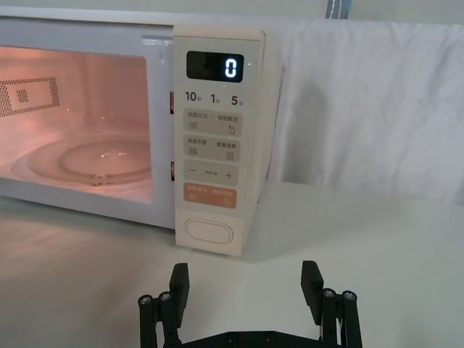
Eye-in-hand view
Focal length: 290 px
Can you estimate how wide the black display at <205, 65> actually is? 2.3 centimeters
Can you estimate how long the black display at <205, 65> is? 5.1 centimeters
